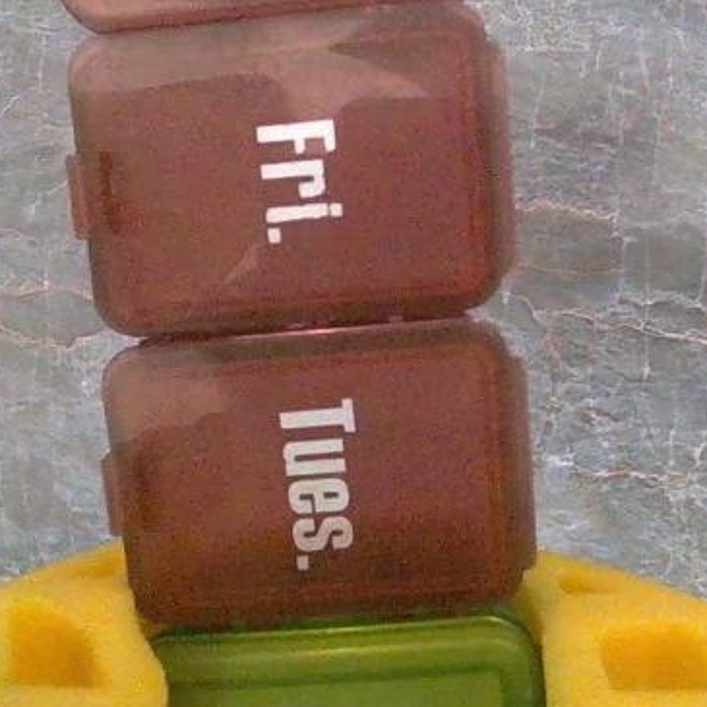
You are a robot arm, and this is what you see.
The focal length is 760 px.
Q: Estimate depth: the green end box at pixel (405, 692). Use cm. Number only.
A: 6.0
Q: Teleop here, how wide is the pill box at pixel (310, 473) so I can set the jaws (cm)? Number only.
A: 2.7
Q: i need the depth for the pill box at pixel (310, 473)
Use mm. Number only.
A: 70
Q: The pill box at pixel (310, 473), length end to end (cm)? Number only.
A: 4.0
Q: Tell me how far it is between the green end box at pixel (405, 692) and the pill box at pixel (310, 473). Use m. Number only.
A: 0.020
